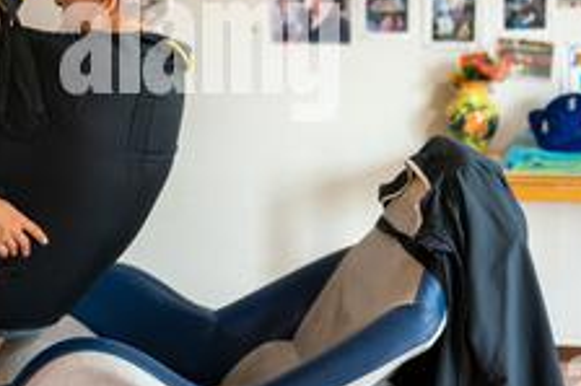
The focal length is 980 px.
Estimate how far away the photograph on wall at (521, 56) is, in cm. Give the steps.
Edge pixels: (495, 52), (554, 52)
Actual size ≈ 20.0 cm
Apparent size = 554 − 495 = 59 px
Depth = focal length × actual size ÷ apparent size = 980 × 20.0 ÷ 59 = 332.2 cm
